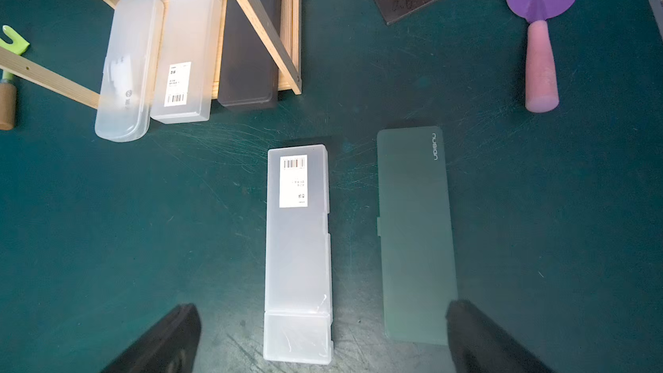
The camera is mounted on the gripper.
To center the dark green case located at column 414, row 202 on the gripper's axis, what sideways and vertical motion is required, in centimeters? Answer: 10.0 centimeters right, 6.5 centimeters down
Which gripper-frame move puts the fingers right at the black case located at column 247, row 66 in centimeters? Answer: 9.0 centimeters left, 4.7 centimeters up, 28.9 centimeters forward
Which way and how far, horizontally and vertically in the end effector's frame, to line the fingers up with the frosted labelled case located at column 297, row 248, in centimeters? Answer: 2.3 centimeters left, 11.6 centimeters down
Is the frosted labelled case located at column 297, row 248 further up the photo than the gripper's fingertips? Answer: yes
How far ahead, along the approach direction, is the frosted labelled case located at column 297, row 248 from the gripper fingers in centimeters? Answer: about 16.7 centimeters
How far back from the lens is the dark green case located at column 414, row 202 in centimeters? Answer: about 28.2 centimeters
